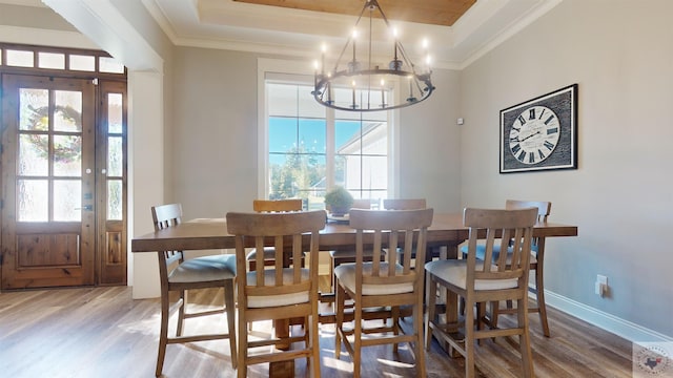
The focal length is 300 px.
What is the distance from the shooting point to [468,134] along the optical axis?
3.89 meters

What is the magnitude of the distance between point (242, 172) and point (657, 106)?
3555mm

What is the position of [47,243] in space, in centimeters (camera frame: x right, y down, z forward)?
(-303, 57, 317)

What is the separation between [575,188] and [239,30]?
354 centimetres

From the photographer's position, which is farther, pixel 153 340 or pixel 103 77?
pixel 103 77

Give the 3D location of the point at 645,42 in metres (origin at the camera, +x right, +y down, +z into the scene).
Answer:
(2.09, -0.99, 2.04)

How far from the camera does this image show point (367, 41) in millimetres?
3510

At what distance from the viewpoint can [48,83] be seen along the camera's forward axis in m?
3.16

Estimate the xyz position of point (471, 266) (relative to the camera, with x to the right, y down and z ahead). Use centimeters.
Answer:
(71, 41, 159)

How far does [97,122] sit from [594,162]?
4700 millimetres

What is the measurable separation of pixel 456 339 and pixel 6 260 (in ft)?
14.2

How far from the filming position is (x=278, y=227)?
1.36 m

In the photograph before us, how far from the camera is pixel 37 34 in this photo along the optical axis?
306cm

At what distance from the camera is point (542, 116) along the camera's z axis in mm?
2797

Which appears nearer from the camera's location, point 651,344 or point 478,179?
point 651,344

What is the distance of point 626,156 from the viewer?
2.15 metres

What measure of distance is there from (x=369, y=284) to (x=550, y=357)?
1.32 m

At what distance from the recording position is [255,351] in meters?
2.02

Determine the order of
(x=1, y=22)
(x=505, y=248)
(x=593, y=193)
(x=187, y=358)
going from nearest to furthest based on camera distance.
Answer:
(x=505, y=248) → (x=187, y=358) → (x=593, y=193) → (x=1, y=22)

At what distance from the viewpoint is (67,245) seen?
3.19 meters

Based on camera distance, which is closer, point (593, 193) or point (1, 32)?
point (593, 193)

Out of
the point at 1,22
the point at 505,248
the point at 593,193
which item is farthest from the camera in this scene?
the point at 1,22

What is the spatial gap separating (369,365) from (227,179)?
8.19 feet
